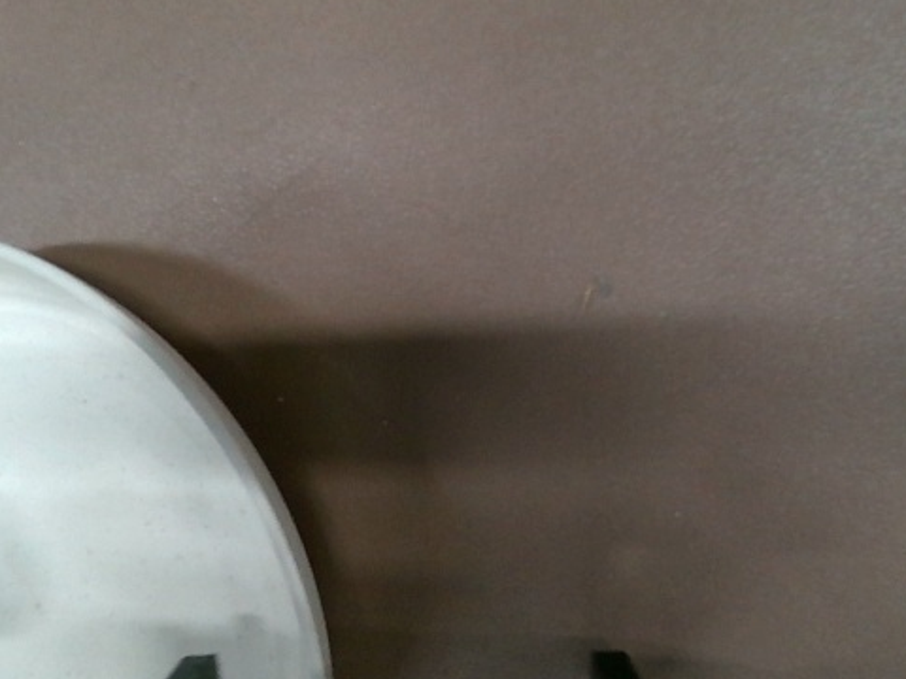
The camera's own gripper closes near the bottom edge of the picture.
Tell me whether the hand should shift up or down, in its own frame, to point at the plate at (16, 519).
up
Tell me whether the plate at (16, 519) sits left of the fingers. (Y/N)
Y.
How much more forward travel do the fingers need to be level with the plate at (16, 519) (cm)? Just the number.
3.3
